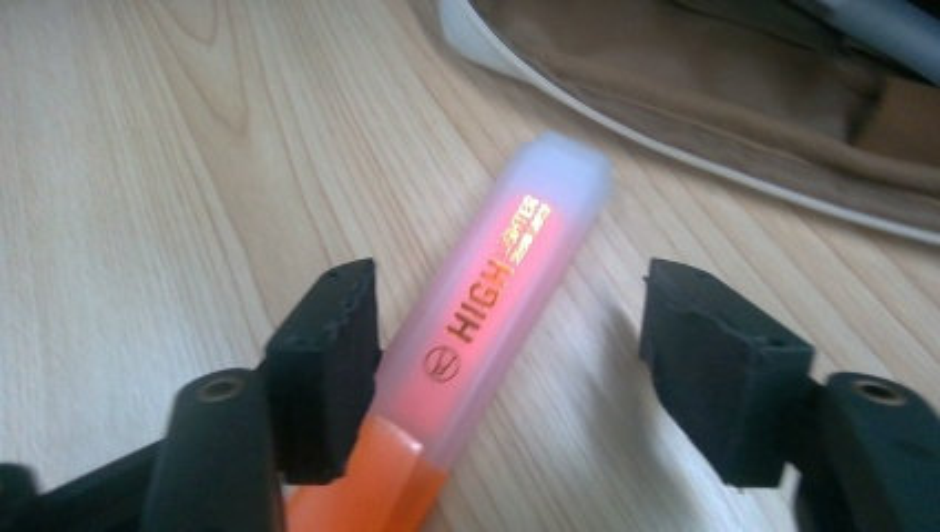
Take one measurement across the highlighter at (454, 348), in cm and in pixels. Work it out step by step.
Actual size ≈ 2.3 cm
Opposite edges: (408, 317), (500, 379)
Size in pixels = sqrt((500 - 408)^2 + (379 - 317)^2) = 111 px
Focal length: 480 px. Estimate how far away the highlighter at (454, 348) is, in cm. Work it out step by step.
Distance = focal length * actual size / size in pixels = 480 * 2.3 / 111 = 9.9 cm
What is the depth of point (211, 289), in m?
0.12
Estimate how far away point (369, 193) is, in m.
0.13
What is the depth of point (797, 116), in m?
0.13
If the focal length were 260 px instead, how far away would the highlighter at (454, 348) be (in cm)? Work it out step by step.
Distance = focal length * actual size / size in pixels = 260 * 2.3 / 111 = 5.4 cm
